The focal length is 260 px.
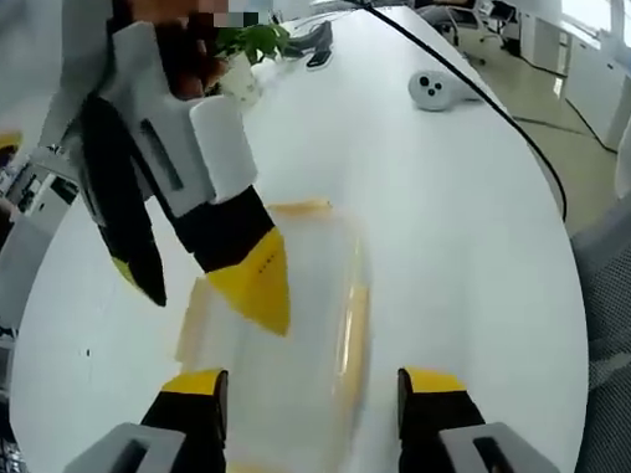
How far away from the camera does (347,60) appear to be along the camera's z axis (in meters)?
0.520

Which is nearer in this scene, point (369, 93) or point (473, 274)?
point (473, 274)

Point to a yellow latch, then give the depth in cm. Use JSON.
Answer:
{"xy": [355, 334], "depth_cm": 19.7}

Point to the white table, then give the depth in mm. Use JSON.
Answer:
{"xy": [452, 234], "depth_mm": 222}

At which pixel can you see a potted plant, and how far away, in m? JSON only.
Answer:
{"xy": [247, 47], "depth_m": 0.425}

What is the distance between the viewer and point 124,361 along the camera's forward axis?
232 millimetres

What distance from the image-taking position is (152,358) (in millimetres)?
227

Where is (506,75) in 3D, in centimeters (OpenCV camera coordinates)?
(195.7, -172.3, 180.0)

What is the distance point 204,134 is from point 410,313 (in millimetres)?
190

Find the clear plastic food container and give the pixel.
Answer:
[285, 345]

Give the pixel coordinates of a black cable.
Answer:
[487, 98]

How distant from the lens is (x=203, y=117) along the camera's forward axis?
0.207 ft

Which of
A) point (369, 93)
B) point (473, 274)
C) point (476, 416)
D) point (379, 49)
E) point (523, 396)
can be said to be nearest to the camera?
point (476, 416)

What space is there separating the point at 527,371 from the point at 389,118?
351 mm

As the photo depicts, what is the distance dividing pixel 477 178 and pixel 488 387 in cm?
21.6

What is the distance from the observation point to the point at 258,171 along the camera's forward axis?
0.345 metres

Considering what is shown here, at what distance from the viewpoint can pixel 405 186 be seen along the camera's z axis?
26.6 cm

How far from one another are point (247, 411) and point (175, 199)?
190 millimetres

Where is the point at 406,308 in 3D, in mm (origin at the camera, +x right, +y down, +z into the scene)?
(73, 58, 198)

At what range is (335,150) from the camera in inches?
12.89

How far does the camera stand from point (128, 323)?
0.263 meters
